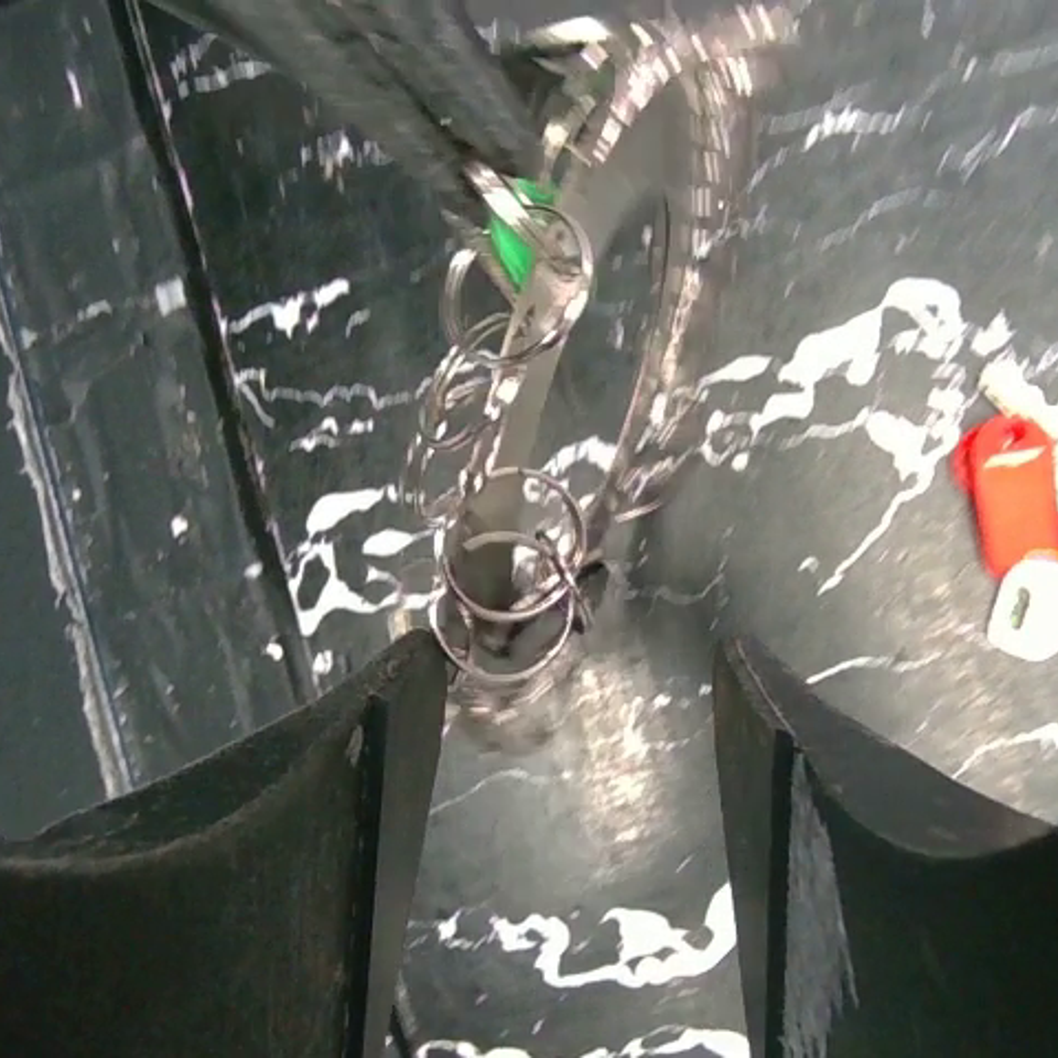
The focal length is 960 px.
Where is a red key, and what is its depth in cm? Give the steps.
Location: (1003, 457)
Endpoints: (991, 420), (1034, 550)
Span in the image = sqrt((1034 - 991)^2 + (550 - 420)^2) = 137 px
Physical span: about 3.7 cm
Distance from the camera = focal length * physical span / span in the image = 960 * 3.7 / 137 = 25.9 cm
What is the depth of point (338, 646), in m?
0.30
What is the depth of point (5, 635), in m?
0.31
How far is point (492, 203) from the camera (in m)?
0.12
